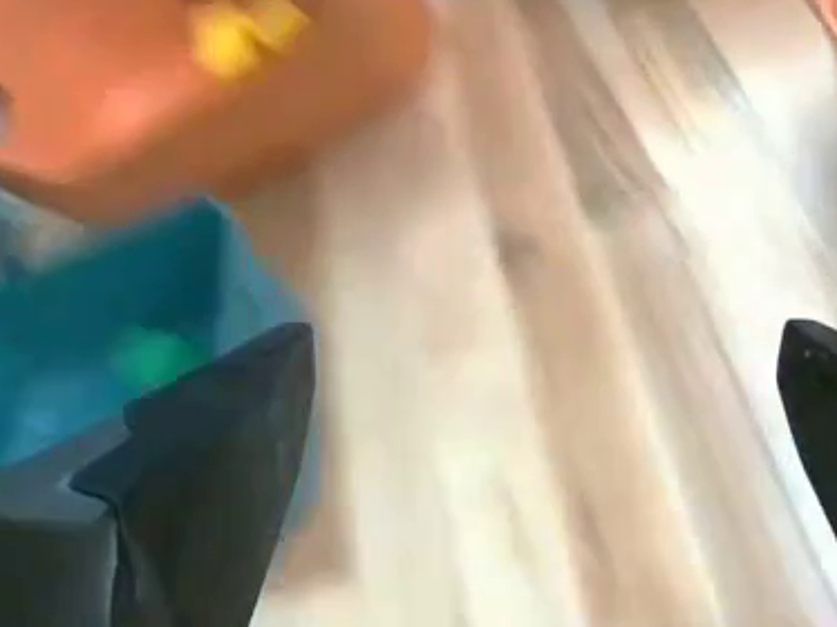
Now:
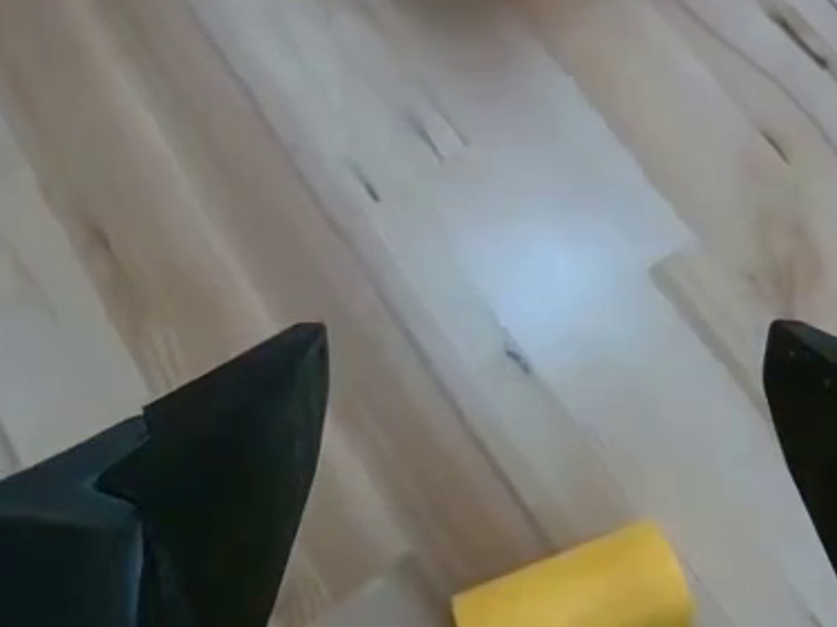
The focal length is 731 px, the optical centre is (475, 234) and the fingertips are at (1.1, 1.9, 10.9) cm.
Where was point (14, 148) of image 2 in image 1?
[531, 408]
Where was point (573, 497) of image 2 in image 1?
out of view
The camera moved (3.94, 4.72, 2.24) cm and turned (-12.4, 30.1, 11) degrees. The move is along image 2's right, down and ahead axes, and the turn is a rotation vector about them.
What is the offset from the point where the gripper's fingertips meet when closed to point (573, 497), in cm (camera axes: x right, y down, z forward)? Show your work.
Same point in image 1: out of view, so can't triangulate
Depth by eye ≈ 22.4 cm
Right of the camera = (x - centre x) * depth / focal length = (573 - 475) * 22.4 / 731 = 3.0 cm
Down from the camera = (y - centre y) * depth / focal length = (497 - 234) * 22.4 / 731 = 8.1 cm
From the fingertips = (right, down, depth) - fingertips = (3.0, 8.1, 22.4) - (1.1, 1.9, 10.9) = (1.9, 6.2, 11.5) cm
Is that point where the fingertips would close? no
